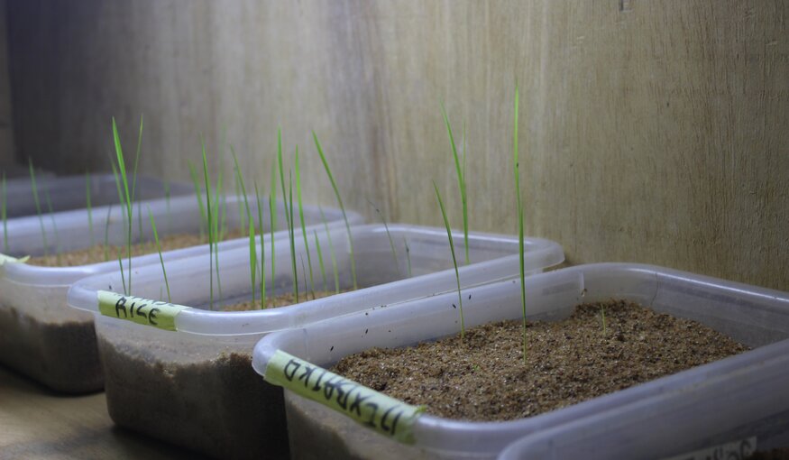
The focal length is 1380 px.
From one end to the other, the grass-like sprout at x=520, y=216 is roughly 12.3 cm.
Going straight from the yellow label tape at x=344, y=397 to the grass-like sprout at x=520, y=216 covers 12.1 cm.
